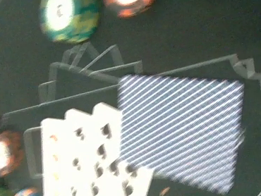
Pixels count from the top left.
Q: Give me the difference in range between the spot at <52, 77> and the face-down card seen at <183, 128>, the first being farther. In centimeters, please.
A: 8.4 cm
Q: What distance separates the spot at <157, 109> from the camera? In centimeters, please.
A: 18.0 cm
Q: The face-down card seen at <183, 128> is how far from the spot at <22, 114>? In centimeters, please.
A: 18.0 cm
